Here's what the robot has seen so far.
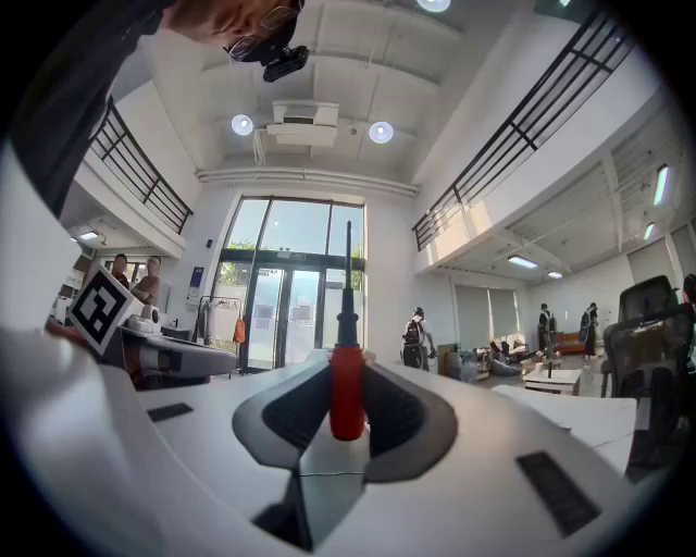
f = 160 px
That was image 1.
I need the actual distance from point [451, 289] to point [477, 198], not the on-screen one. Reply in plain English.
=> Best guess: 8.3 feet.
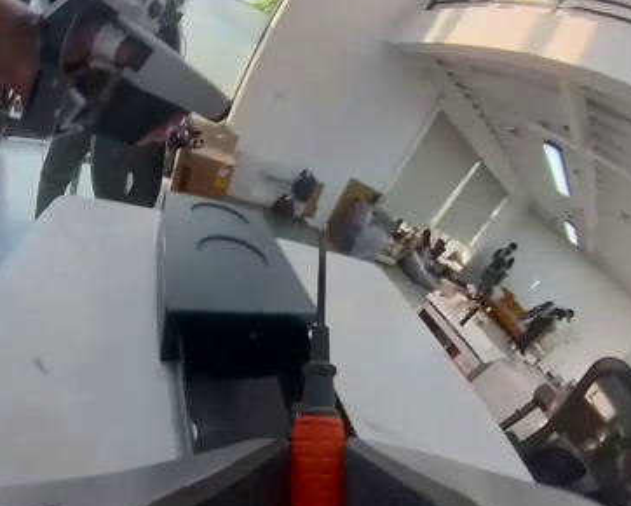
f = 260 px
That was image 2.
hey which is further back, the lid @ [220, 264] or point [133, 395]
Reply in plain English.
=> Probably the lid @ [220, 264].
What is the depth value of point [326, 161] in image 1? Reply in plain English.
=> It's about 14.1 feet away.
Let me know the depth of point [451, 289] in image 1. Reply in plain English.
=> Maybe 13.1 feet.
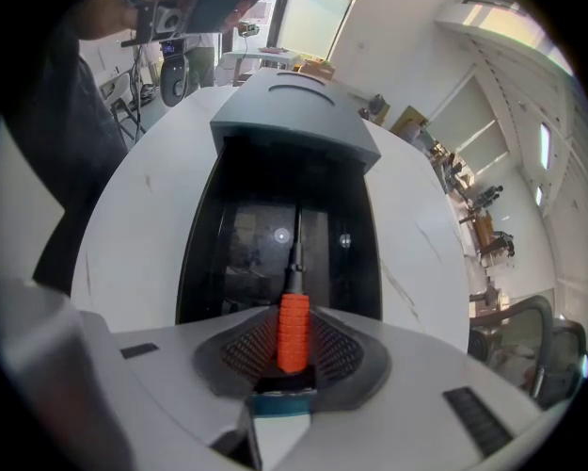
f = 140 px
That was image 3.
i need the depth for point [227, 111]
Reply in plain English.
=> Roughly 0.4 feet from the viewpoint.
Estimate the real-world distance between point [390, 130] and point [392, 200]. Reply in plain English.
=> I'd say 12.4 feet.
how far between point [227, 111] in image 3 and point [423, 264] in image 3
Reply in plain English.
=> Roughly 1.1 feet.
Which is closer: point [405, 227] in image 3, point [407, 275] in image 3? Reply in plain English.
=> Point [407, 275] in image 3 is nearer.
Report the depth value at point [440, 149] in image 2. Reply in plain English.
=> Maybe 13.3 feet.
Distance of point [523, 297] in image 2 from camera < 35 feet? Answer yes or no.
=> yes
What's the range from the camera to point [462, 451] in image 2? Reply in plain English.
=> Looks like 0.9 feet.
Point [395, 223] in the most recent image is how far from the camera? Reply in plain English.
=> The camera is 0.6 feet from point [395, 223] in the most recent image.
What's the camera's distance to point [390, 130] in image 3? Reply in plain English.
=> The camera is 7.8 feet from point [390, 130] in image 3.
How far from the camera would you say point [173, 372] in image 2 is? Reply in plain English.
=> It's roughly 0.7 feet from the lens.
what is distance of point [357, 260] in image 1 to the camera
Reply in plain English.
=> Somewhere near 12.7 feet.
